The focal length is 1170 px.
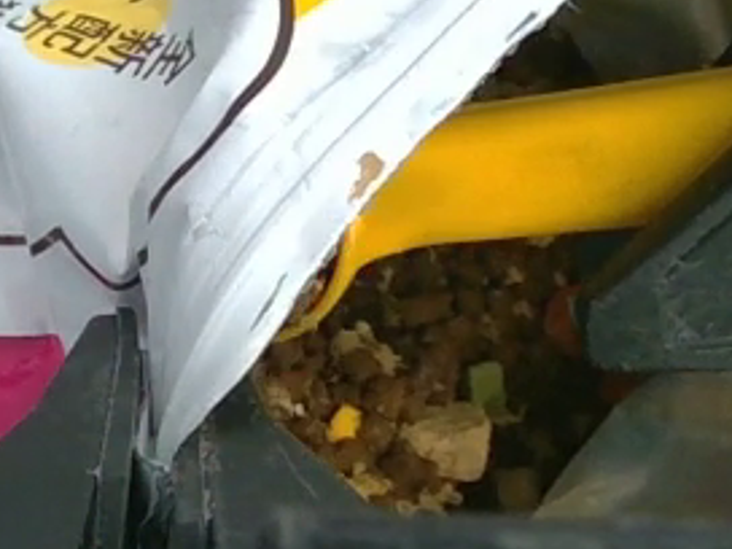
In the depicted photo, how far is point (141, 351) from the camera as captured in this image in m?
0.126

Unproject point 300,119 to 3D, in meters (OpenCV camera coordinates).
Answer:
(-0.007, -0.016, 0.118)

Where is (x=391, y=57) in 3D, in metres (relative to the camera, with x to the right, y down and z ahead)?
(0.002, -0.022, 0.121)

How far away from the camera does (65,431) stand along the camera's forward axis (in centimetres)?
10.0

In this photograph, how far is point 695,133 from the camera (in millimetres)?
183

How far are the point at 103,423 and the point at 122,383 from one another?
0.014 meters

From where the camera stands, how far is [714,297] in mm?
182

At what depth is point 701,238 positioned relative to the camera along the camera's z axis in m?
0.177

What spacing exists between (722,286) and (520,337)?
11.7 cm

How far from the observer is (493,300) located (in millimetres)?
294

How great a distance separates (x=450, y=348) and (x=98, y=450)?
0.652 feet

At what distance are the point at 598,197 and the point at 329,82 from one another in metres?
0.077

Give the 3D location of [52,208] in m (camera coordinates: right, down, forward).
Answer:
(-0.041, -0.008, 0.146)

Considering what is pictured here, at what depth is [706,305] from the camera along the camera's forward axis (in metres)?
0.182

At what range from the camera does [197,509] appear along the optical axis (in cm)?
8.7

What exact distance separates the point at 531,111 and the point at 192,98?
7.1 centimetres

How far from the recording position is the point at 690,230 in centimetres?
17.7
